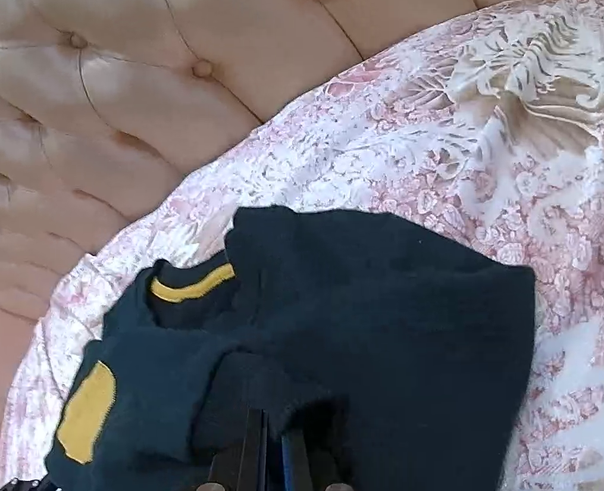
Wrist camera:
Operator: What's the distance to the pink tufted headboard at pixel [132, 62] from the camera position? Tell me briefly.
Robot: Around 31.6 cm.
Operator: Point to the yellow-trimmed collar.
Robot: [193, 289]
